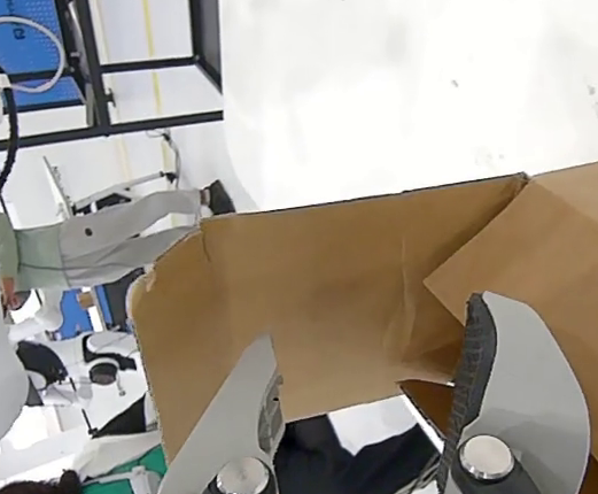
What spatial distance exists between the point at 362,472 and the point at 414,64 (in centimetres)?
97.8

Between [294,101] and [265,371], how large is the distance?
1.202ft

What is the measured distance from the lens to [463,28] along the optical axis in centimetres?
26.4

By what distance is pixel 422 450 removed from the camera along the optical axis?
1085 mm

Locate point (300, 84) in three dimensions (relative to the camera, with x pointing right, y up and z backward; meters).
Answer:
(-0.005, 0.116, -0.435)

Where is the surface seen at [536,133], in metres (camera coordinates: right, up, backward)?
(0.097, 0.048, -0.234)

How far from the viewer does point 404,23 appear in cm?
30.5

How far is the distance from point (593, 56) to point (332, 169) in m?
0.240

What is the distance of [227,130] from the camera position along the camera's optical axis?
618 mm

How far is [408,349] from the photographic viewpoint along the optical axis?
0.523 ft

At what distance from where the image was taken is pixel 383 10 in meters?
0.320

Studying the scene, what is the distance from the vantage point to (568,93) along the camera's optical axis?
21.4 cm

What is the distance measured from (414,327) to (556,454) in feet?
0.244

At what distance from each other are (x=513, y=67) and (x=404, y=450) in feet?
3.283

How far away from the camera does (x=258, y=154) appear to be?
21.67 inches

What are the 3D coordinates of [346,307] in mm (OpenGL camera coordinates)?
(9, -17, -143)

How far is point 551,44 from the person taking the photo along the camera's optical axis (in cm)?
21.8

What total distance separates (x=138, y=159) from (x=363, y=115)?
11.766 ft
